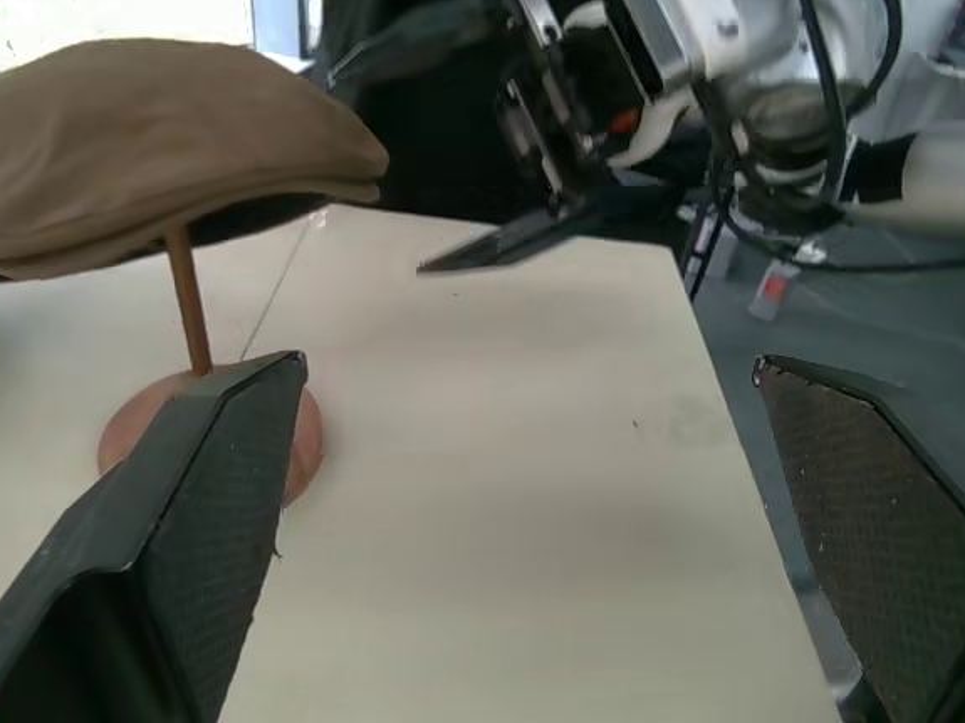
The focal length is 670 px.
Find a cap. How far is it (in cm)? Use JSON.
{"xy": [135, 151], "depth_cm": 26.2}
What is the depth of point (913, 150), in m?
0.372
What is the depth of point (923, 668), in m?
0.066
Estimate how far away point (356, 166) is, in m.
0.284
